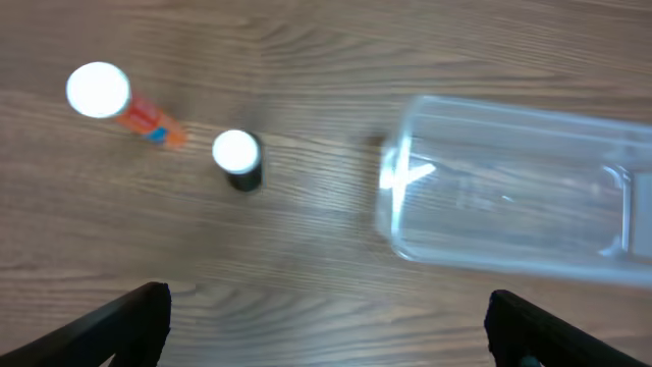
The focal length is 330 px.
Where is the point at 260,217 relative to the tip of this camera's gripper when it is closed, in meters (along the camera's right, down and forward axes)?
(-0.068, 0.000, 0.245)

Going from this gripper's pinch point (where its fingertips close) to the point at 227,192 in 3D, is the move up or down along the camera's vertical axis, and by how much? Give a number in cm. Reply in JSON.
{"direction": "up", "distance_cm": 2.6}

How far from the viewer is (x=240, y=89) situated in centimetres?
34.7

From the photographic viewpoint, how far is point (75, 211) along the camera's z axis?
12.66 inches

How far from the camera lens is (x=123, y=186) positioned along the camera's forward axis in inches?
12.91

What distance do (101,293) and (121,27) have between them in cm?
26.9

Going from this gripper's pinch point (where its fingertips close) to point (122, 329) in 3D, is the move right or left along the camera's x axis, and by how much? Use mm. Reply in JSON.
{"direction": "left", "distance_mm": 46}

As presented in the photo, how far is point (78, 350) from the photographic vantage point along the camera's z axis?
62 mm

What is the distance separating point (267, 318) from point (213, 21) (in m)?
0.314

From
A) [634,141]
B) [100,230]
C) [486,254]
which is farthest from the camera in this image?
[634,141]

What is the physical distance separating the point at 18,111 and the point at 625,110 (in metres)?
0.666

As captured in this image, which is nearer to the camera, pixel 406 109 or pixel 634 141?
pixel 406 109

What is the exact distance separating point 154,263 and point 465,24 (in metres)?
0.426

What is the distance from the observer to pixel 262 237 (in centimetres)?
33.8

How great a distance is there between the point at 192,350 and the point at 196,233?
114 millimetres

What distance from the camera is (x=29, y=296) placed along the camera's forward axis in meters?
0.312

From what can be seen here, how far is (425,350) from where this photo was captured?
1.140ft

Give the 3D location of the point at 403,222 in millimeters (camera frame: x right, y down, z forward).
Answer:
(82, 41, 355)

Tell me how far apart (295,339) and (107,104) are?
0.874ft

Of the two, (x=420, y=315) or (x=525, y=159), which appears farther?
(x=525, y=159)

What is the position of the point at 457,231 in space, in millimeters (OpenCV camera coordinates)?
(142, 52, 361)

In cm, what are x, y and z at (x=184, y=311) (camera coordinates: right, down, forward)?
(-14.1, 12.5, 32.5)

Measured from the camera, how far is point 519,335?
80 mm

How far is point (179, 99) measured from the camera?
0.340 m

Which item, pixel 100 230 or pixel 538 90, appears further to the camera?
pixel 538 90

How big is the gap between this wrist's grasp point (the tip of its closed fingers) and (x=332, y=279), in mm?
256

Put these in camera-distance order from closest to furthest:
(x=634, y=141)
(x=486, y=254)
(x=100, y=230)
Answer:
1. (x=100, y=230)
2. (x=486, y=254)
3. (x=634, y=141)
